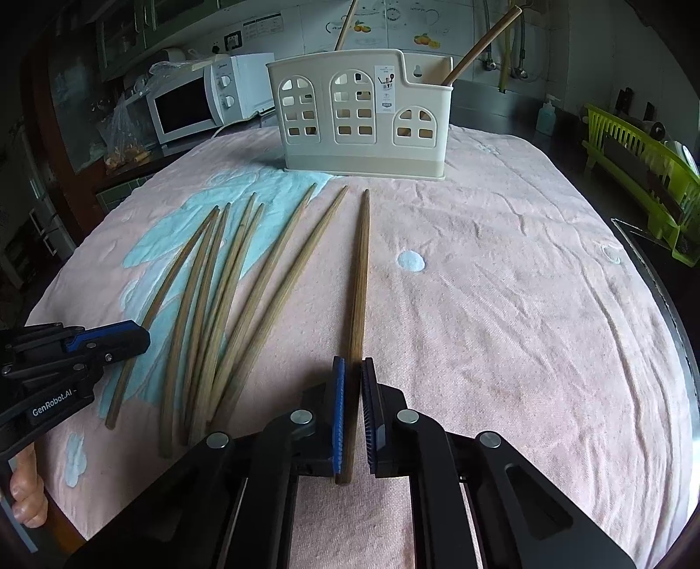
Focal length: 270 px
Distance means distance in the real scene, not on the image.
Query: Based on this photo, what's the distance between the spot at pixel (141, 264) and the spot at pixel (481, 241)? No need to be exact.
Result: I'd say 12 inches.
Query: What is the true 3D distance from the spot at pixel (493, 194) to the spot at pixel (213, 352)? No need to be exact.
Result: I get 11 inches.
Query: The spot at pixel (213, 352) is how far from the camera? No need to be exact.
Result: The spot at pixel (213, 352) sits about 6 inches away.
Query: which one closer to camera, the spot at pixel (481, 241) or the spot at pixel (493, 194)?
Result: The spot at pixel (481, 241) is in front.
